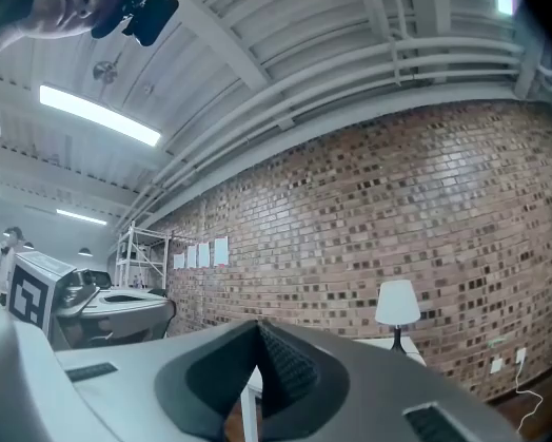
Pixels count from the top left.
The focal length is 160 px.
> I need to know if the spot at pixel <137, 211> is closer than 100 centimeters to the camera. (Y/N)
N.
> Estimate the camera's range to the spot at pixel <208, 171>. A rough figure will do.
203 centimeters.
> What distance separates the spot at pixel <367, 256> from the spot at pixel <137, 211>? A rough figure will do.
363 centimeters.
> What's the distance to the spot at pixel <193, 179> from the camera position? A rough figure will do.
213 centimeters.
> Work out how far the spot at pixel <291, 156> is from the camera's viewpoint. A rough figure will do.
143 centimeters.
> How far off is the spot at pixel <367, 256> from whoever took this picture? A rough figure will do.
93 centimeters.
